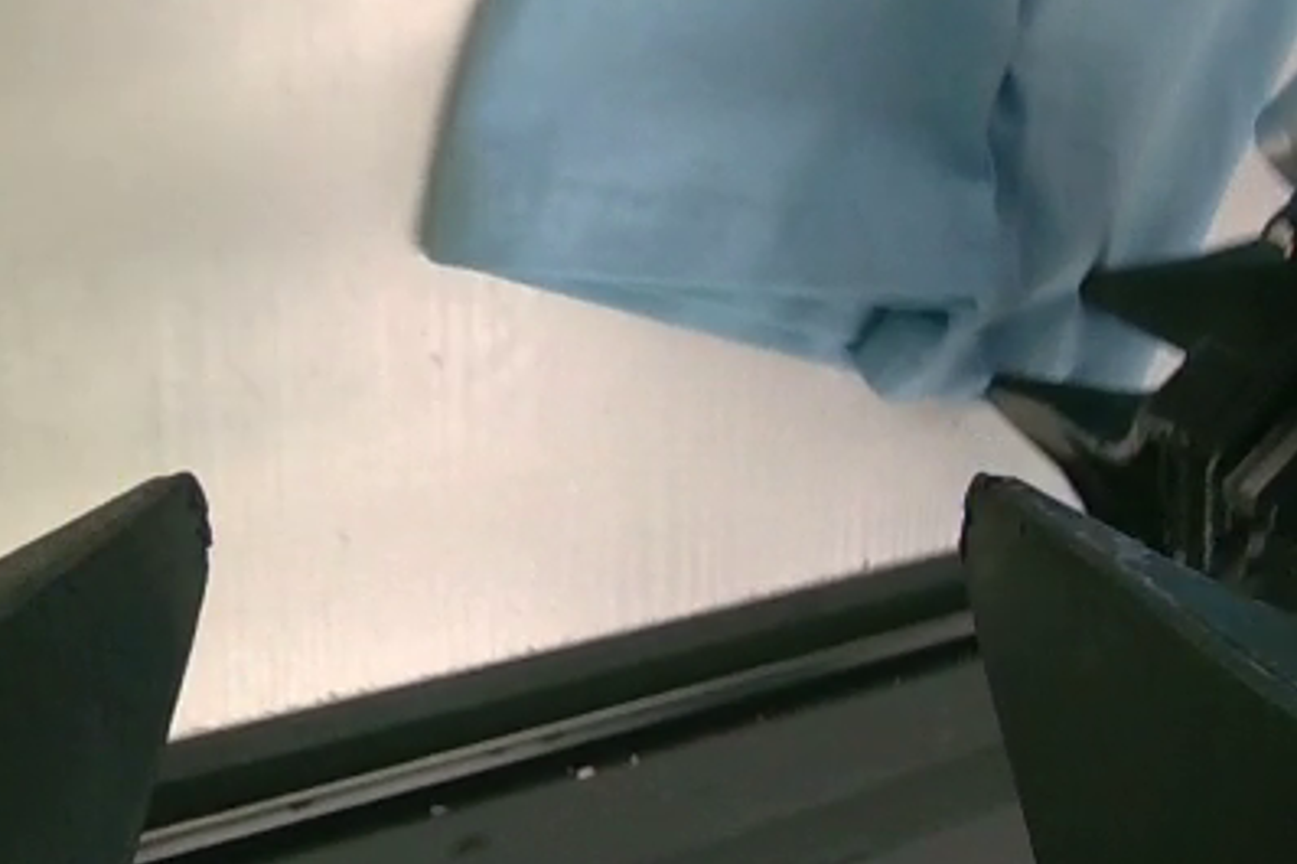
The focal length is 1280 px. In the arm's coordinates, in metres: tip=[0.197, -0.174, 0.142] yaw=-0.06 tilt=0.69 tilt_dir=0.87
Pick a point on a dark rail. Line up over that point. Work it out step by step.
Dark rail: pixel (620, 696)
Where the gripper would land: (309, 248)
Error right in the picture ≈ 0.074 m
Error up in the picture ≈ -0.130 m
Picture right, in the arm's axes = (cos(yaw), sin(yaw)) = (cos(-0.06), sin(-0.06)) = (0.998, -0.060)
Picture up, in the arm's axes = (-sin(yaw), cos(yaw)) = (0.060, 0.998)
Move = error right × picture right + error up × picture up = 0.074 × (0.998, -0.060) + (-0.130) × (0.060, 0.998) = (0.066, -0.134) m
New position = tip + move = (0.197, -0.174) + (0.066, -0.134) = (0.263, -0.308) m
Length of the move = √(0.066² + (-0.134)²) = 0.149 m
Lined up before the move (within 0.02 m)? 0.149 ≥ 0.02, so no
